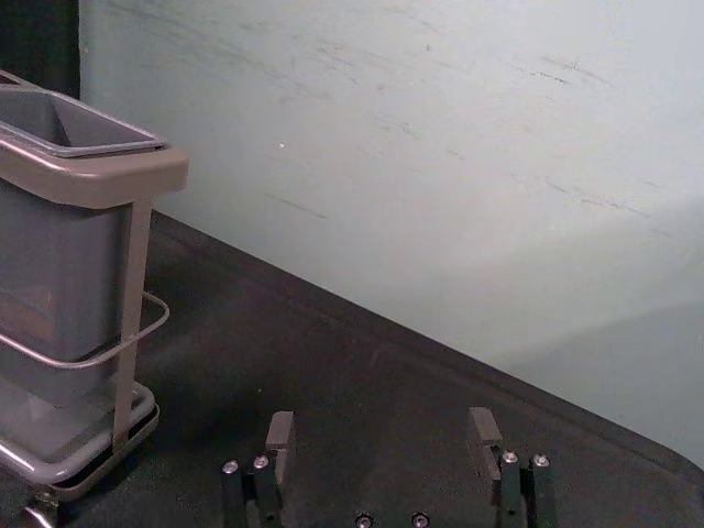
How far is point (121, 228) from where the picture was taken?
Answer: I'd estimate 174 mm.
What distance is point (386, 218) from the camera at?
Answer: Depth: 720 mm.
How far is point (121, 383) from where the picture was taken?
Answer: Around 213 mm.
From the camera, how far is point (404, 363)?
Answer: Roughly 385 mm from the viewpoint.
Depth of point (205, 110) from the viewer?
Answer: Around 749 mm.
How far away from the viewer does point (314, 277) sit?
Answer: Approximately 806 mm.
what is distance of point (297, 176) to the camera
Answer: Somewhere near 741 mm.
